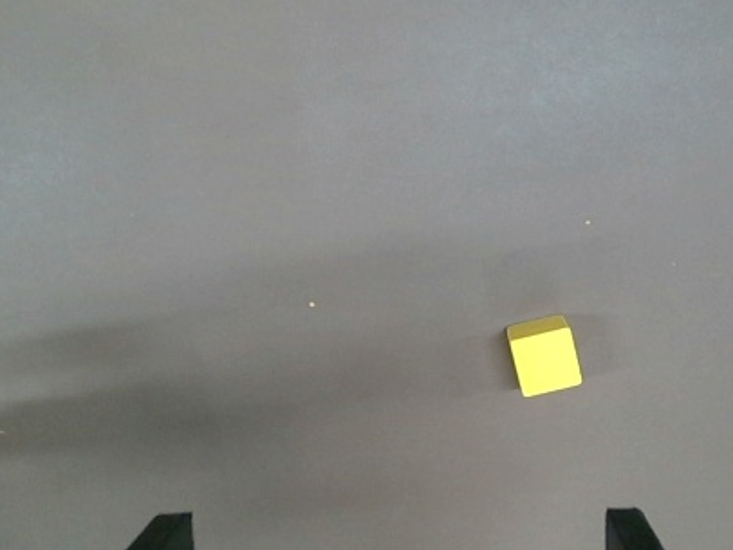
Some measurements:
Q1. Before the grasp: does the yellow block fit within a 1 inch grip aperture? True or false?
A1. False.

